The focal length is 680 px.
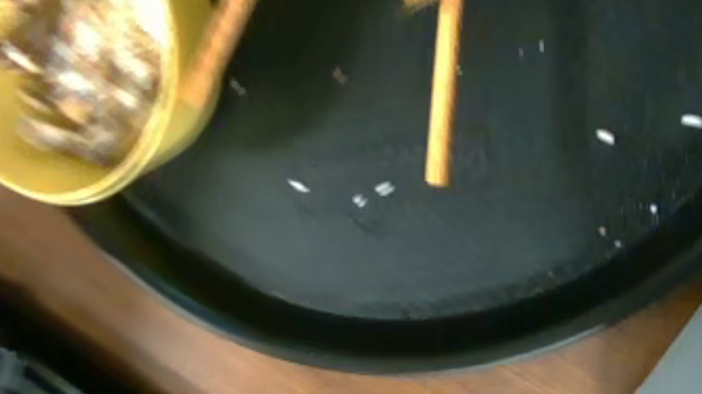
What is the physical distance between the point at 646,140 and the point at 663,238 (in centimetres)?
3.3

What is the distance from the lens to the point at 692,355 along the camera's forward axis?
0.665 ft

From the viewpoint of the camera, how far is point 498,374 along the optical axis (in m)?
0.261

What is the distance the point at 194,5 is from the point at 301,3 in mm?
39

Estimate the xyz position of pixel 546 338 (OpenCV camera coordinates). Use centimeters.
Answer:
(6.9, 5.0, 23.0)

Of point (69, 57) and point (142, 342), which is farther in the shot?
point (142, 342)

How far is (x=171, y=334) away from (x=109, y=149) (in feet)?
0.321

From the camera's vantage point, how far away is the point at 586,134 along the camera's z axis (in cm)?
22.7

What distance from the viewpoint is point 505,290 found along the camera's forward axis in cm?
25.0

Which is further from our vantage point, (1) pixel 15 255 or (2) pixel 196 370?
(1) pixel 15 255

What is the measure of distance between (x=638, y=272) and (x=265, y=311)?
0.153 m

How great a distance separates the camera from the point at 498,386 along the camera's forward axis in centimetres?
26.2

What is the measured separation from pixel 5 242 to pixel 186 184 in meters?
0.126

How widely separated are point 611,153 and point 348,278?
11.5 centimetres

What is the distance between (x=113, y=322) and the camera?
345 millimetres

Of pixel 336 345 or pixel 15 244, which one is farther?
pixel 15 244

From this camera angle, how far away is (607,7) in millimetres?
217

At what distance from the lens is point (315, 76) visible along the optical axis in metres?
0.268

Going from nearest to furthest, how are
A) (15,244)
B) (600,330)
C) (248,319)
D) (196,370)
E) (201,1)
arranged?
(600,330) < (201,1) < (248,319) < (196,370) < (15,244)

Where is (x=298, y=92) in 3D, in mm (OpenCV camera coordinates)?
(-20, -41, 272)

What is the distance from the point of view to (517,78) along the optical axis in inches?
9.20

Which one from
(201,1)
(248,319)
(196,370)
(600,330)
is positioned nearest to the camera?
(600,330)

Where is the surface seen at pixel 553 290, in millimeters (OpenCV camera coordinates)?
(74, 34, 241)
